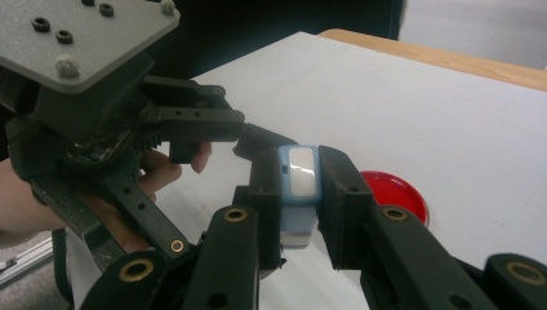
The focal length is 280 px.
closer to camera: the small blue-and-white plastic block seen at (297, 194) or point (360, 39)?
Should be the small blue-and-white plastic block seen at (297, 194).

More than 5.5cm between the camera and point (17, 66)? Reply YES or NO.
YES

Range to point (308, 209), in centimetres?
Approximately 9.0cm.

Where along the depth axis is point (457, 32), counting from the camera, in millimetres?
Looks like 1429mm.

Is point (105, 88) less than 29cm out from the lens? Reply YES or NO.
YES

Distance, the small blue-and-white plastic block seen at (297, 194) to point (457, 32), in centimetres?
That's roughly 175.7cm.

